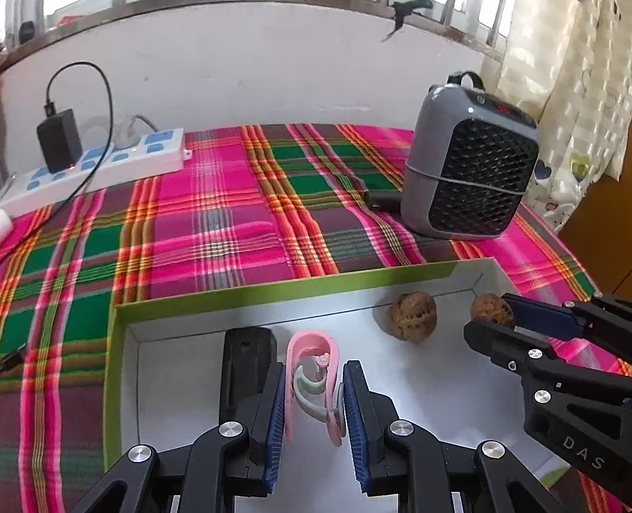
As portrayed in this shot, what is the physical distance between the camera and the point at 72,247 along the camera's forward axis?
19.7cm

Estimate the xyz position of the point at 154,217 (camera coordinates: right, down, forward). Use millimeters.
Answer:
(-137, -37, 232)

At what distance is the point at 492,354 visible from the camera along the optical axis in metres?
0.126

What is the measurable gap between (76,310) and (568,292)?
0.436 m

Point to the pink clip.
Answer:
[315,382]

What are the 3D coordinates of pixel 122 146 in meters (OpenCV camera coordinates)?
(-0.216, -0.132, 0.275)

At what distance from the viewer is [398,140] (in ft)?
1.395

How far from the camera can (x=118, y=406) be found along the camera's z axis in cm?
10.1

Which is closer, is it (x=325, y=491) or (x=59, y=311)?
(x=325, y=491)

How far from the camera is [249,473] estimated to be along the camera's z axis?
0.058 m

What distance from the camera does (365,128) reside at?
447 millimetres

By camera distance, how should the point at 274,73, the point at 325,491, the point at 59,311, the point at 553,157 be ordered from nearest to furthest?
the point at 325,491, the point at 59,311, the point at 274,73, the point at 553,157

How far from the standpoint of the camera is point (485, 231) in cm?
23.7

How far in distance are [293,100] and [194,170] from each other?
24.6cm

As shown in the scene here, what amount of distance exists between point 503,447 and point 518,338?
78 millimetres

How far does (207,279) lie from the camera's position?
0.621ft

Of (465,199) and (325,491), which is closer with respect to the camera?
(325,491)

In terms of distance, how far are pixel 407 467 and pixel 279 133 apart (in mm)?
400
